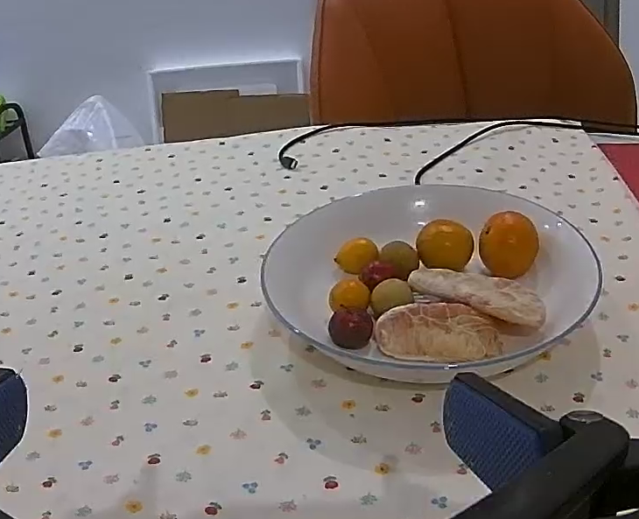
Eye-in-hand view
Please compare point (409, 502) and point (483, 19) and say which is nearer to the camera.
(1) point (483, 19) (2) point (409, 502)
(2)

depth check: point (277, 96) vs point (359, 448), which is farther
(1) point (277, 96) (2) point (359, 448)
(1)

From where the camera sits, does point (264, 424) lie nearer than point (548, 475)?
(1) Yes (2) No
(2)

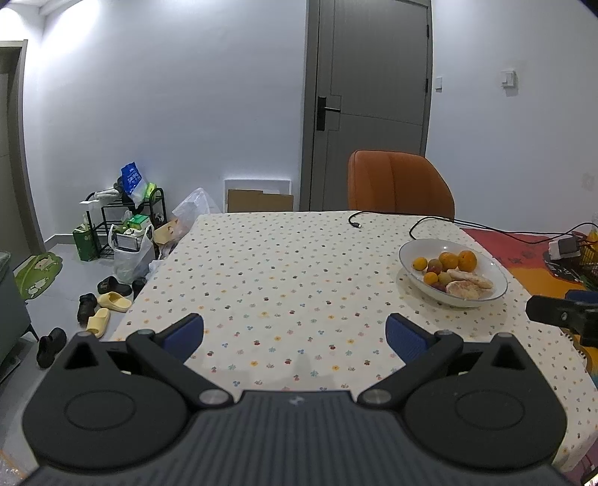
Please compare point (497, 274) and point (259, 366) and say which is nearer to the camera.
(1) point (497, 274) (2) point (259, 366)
(2)

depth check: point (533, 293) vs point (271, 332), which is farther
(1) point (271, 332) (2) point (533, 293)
(2)

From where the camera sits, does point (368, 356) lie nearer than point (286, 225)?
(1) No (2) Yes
(2)

